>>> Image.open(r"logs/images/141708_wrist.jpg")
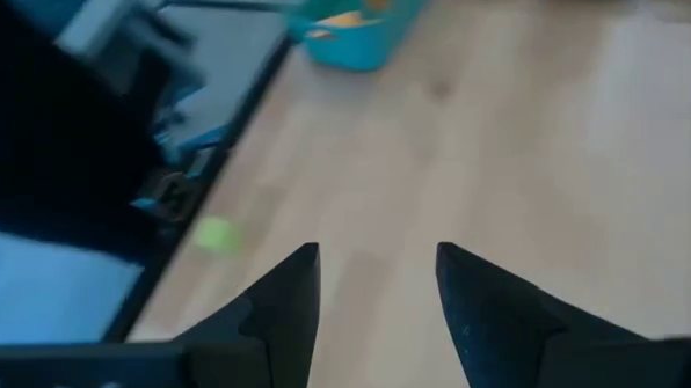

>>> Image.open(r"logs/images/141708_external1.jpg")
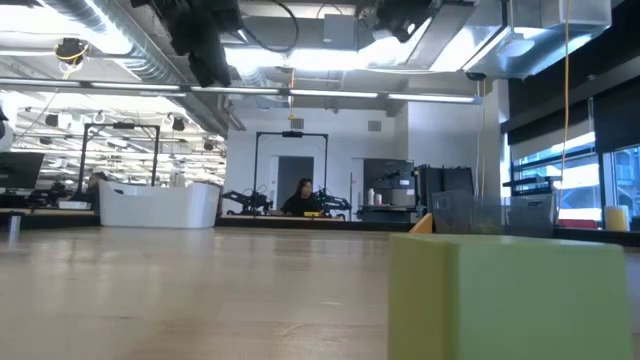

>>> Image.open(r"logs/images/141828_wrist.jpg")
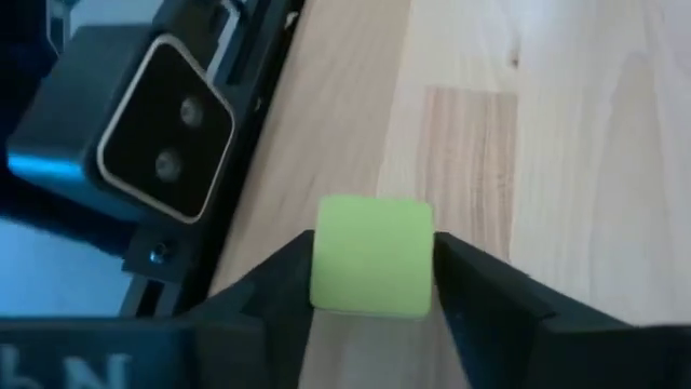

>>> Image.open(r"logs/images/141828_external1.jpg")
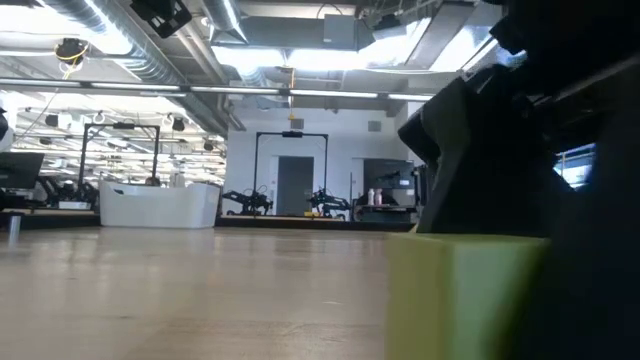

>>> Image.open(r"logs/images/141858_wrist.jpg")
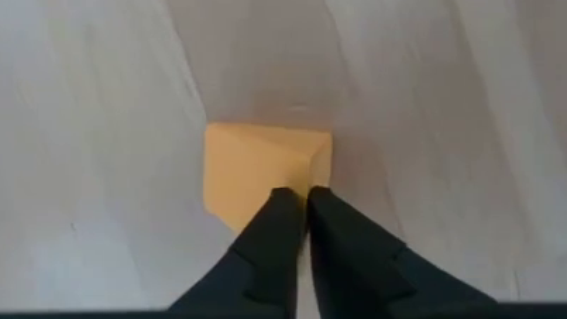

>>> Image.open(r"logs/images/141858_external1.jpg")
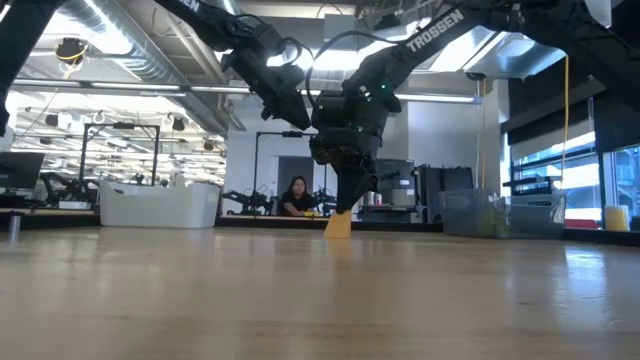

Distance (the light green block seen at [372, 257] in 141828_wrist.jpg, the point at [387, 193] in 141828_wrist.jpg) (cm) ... 4.3
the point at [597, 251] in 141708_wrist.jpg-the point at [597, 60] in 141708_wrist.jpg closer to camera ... point at [597, 251] in 141708_wrist.jpg
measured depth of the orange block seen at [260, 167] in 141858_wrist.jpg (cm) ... 12.1
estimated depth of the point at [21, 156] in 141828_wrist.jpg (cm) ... 7.7
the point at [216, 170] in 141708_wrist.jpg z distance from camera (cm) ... 45.5
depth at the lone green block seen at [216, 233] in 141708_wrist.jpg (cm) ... 37.9
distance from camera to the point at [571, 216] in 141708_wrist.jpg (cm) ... 33.6
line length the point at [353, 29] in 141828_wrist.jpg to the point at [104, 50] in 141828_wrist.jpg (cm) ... 10.0
